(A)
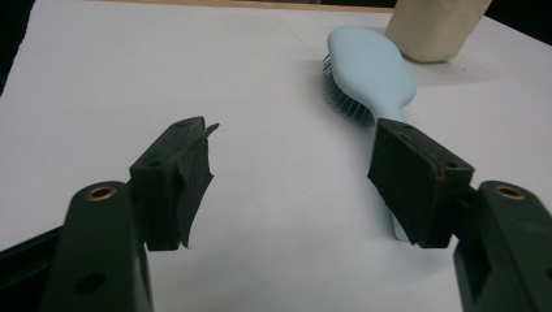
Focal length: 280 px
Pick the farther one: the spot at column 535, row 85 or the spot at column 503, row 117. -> The spot at column 535, row 85
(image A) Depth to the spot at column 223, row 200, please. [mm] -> 158 millimeters
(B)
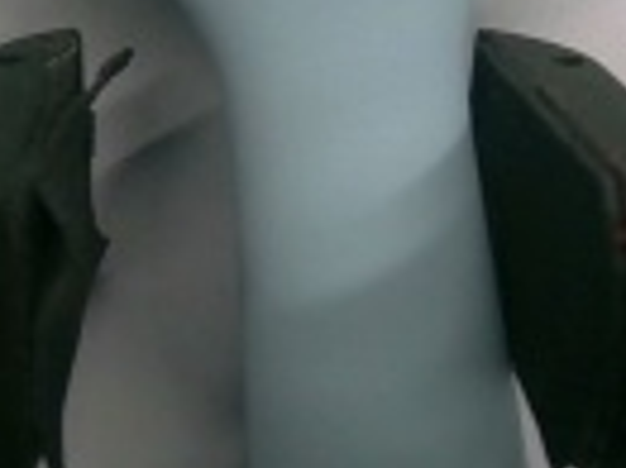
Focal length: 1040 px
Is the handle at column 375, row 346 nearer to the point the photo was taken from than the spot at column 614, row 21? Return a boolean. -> True
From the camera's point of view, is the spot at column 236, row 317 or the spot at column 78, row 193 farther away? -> The spot at column 236, row 317
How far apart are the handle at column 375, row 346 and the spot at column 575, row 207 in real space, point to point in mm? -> 19 millimeters
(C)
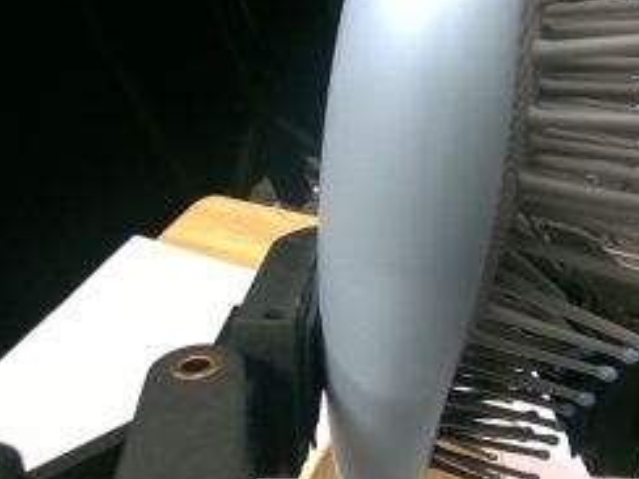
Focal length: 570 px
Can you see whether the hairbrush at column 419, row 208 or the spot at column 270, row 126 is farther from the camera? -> The spot at column 270, row 126
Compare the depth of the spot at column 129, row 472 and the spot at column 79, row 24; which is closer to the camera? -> The spot at column 129, row 472
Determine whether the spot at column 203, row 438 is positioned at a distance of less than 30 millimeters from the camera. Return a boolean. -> False
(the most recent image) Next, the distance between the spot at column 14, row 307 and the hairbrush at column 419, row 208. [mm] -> 1327 millimeters
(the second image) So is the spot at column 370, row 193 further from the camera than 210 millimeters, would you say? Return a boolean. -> False
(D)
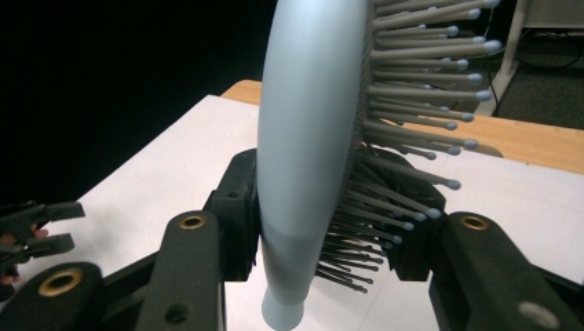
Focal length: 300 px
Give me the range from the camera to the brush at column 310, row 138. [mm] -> 59 millimeters
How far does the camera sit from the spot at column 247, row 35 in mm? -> 1581 millimeters
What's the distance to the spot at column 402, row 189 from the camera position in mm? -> 83 millimeters
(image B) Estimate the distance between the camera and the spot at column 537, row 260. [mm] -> 82 millimeters
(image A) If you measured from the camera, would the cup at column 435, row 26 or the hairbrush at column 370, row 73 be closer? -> The hairbrush
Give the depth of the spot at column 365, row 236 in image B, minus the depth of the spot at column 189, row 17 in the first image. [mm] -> -267 millimeters
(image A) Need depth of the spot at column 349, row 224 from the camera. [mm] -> 160 millimeters
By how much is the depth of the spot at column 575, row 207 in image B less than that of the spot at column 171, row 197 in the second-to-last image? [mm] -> 1468 millimeters
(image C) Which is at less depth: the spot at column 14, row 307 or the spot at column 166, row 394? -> The spot at column 166, row 394
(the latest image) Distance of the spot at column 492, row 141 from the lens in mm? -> 396 millimeters
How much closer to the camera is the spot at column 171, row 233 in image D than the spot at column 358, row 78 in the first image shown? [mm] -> 150 millimeters
